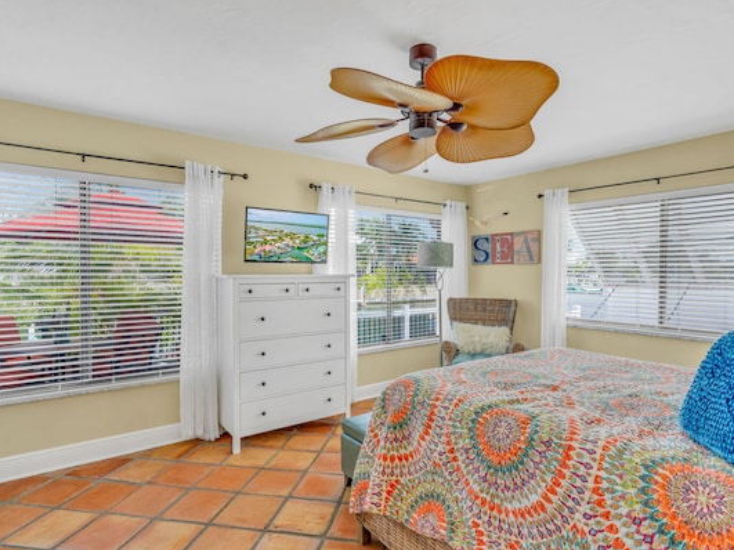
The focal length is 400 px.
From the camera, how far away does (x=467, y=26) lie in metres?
1.76

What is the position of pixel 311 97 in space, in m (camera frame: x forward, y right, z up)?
(2.53, -0.35, 1.12)

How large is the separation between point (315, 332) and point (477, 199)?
2.73 meters

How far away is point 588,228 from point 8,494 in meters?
4.87

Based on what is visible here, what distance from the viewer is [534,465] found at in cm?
135

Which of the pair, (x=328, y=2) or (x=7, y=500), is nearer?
(x=328, y=2)

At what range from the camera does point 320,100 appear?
2.57 meters

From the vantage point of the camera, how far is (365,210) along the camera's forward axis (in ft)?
13.9

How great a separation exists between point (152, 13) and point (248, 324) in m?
1.99

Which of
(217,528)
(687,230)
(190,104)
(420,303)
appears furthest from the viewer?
(420,303)

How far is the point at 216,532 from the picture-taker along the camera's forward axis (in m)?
2.12

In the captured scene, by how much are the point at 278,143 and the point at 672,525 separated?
3.37 meters

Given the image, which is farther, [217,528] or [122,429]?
[122,429]

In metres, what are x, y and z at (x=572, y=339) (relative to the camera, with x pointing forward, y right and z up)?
(3.94, 2.04, -0.63)

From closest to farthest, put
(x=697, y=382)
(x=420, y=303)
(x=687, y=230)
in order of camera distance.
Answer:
(x=697, y=382), (x=687, y=230), (x=420, y=303)

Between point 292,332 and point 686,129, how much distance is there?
3.39m

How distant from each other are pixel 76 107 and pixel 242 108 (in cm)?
111

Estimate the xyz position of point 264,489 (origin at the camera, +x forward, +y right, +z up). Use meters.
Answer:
(2.52, -0.63, -1.33)

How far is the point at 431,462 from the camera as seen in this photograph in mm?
1672

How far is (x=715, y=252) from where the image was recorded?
3.11m

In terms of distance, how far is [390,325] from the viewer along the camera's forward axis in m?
4.45

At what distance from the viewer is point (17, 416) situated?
271cm

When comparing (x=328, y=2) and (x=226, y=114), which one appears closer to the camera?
(x=328, y=2)
